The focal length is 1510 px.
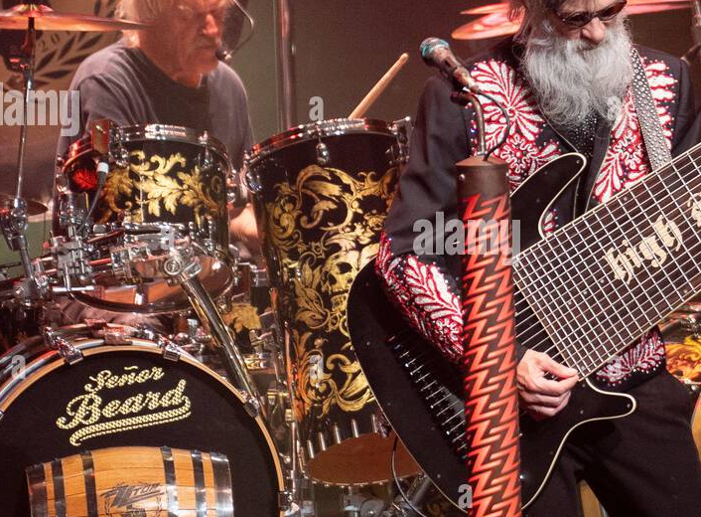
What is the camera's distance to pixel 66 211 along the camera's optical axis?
5.49 metres

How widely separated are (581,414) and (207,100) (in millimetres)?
4290

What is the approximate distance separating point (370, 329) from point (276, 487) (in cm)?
179

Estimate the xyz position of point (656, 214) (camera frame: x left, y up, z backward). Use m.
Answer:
(-0.70, 0.10, -3.41)

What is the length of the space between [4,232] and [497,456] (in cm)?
327

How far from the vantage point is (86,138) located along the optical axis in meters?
5.58

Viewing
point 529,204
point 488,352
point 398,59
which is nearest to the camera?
point 488,352

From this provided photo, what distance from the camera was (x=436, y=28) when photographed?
276 inches

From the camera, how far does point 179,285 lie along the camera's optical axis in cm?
544

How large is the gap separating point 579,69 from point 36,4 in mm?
3304

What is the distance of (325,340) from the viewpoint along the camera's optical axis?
5429mm

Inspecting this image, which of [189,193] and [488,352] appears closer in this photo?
[488,352]

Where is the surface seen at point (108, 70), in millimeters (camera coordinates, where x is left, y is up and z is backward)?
(1124, 878, -7187)

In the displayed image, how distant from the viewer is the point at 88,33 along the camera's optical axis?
7340 millimetres

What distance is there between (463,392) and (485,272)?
0.97 meters

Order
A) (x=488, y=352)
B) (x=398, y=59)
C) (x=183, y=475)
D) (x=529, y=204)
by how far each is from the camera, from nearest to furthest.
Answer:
(x=488, y=352), (x=529, y=204), (x=183, y=475), (x=398, y=59)

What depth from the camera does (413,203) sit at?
3.40 metres

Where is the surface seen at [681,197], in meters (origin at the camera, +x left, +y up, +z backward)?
(-0.75, 0.14, -3.41)

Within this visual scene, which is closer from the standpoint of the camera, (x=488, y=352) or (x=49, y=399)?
(x=488, y=352)

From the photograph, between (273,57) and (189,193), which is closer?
(189,193)

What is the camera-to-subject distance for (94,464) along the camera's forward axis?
4937 millimetres

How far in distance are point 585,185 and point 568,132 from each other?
13 centimetres

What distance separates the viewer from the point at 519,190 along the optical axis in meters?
3.38
